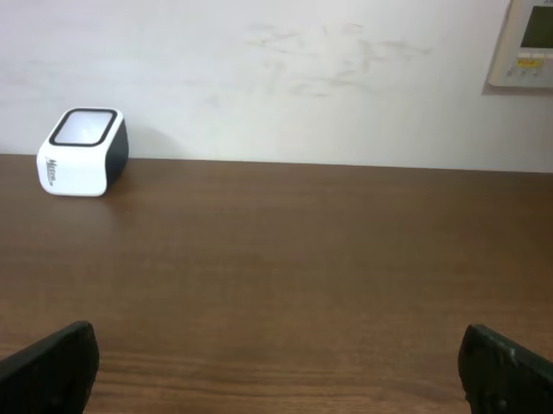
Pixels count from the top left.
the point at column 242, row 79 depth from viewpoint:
568 mm
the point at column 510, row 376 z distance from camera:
75 mm
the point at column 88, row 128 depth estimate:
518 mm
